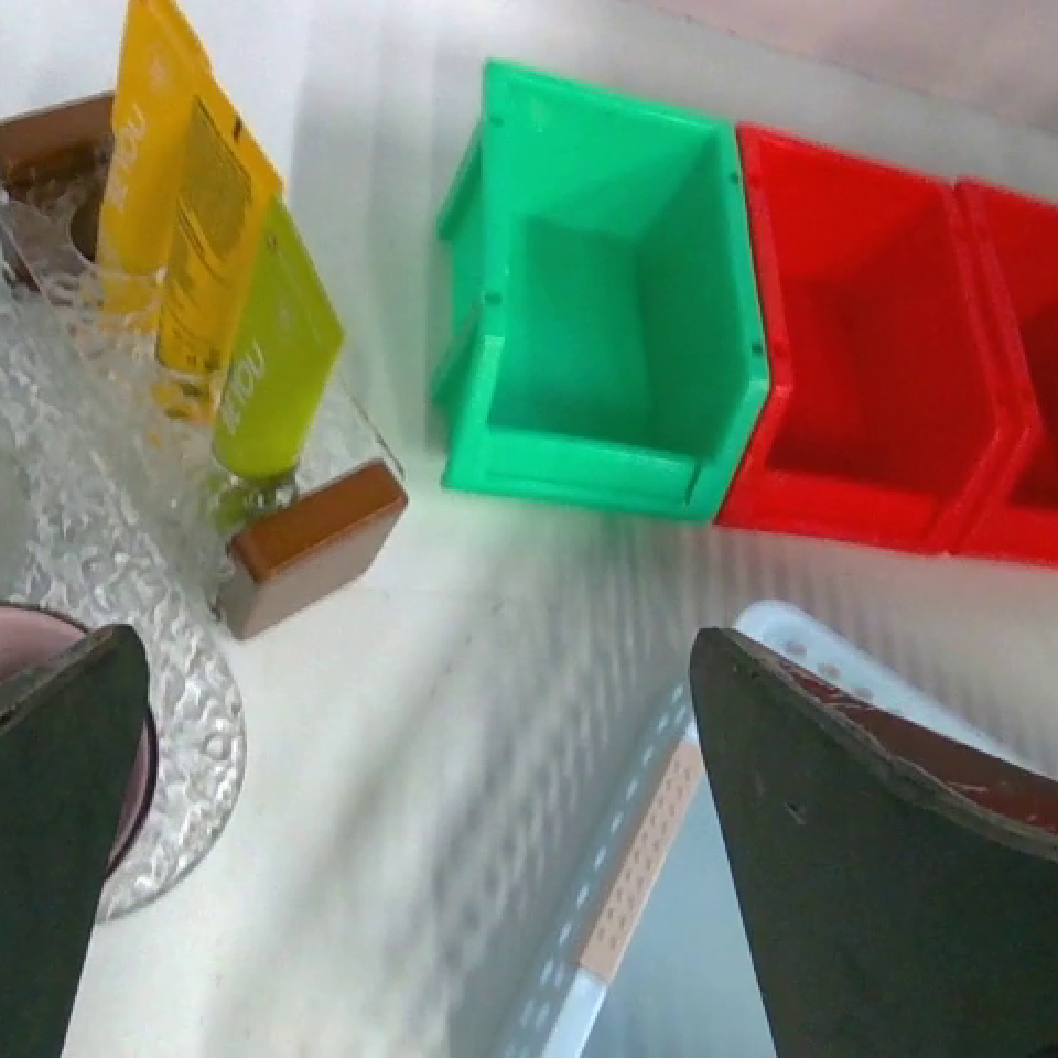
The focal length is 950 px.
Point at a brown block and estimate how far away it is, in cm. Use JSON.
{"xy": [305, 549], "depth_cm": 30.0}
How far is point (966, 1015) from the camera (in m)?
0.074
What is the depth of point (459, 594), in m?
0.394
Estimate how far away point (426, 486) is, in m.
0.409
